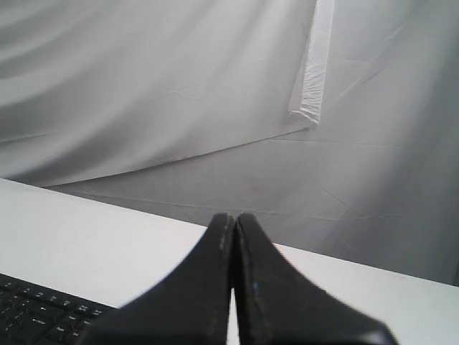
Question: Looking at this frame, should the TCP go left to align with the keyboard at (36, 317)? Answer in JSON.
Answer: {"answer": true}

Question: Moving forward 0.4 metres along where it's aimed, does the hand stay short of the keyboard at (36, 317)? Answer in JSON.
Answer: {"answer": false}

